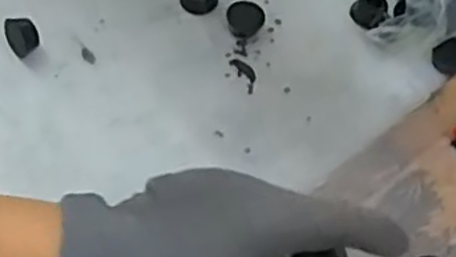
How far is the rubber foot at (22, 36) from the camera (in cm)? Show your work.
Endpoints: (21, 17), (21, 59)
True size ≈ 2.6 cm
Size in pixels = 59 - 17 = 42 px
Focal length ≈ 760 px
Distance = focal length × true size / size in pixels = 760 × 2.6 / 42 = 47.0 cm
